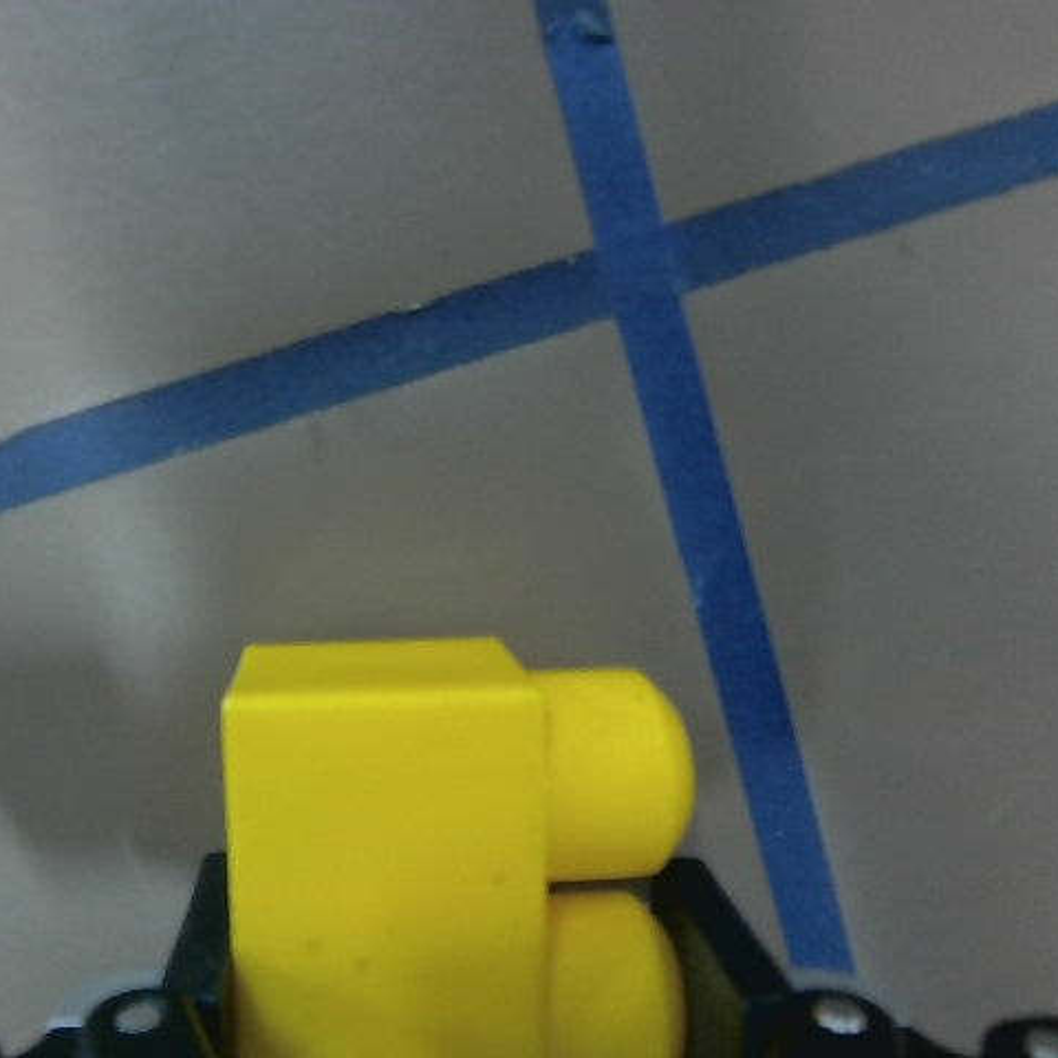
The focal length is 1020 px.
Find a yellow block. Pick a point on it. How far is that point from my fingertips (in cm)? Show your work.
Where the fingertips would meet: pixel (466, 899), depth: about 16.0 cm
Yellow block: pixel (413, 783), depth: about 12.3 cm
Forward = object depth - fingertip depth = 12.3 - 16.0 = -3.7 cm
Right of the fingertips: about -0.9 cm
Down from the fingertips: about -2.7 cm
Distance = sqrt(forward^2 + right^2 + down^2) = sqrt((-3.7)^2 + (-0.9)^2 + (-2.7)^2) = 4.7 cm
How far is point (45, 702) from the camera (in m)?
0.156
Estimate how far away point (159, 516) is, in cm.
15.3
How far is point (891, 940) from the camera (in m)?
0.169
